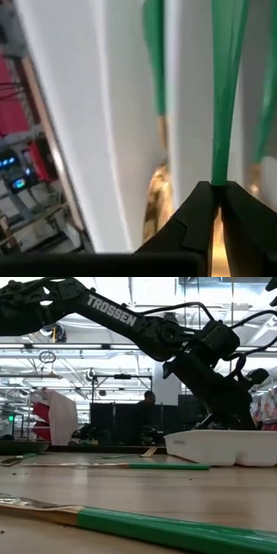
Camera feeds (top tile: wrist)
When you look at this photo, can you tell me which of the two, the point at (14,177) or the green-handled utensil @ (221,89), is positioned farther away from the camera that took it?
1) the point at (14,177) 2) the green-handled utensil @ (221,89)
1
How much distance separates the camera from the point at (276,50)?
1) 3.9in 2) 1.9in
1
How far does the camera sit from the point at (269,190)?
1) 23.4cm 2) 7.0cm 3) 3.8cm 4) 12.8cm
4
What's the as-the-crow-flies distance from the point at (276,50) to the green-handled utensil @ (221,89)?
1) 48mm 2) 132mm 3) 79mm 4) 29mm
4
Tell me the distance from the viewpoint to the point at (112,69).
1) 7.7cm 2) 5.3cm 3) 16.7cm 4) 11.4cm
3
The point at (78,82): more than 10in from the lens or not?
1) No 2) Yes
1
